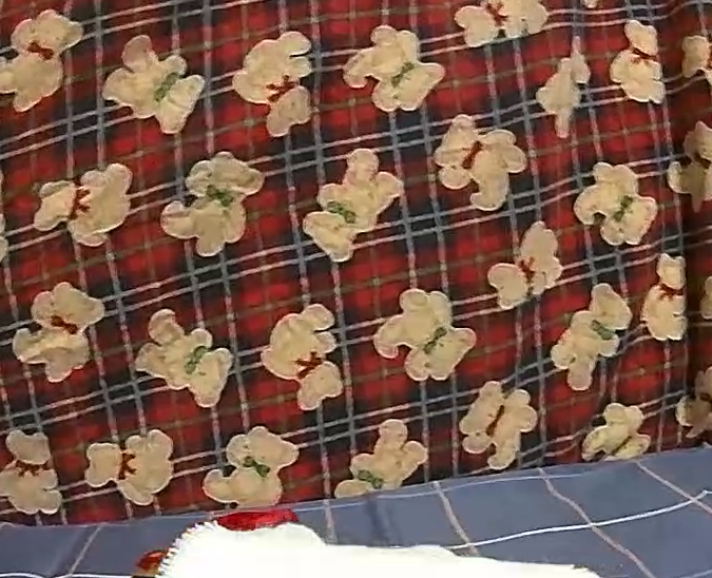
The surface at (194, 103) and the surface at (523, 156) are 9.8 inches apart.
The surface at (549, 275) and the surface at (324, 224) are 7.3 inches apart.
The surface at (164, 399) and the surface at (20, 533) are 6.2 inches apart.
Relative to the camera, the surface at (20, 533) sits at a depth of 16.8 inches.
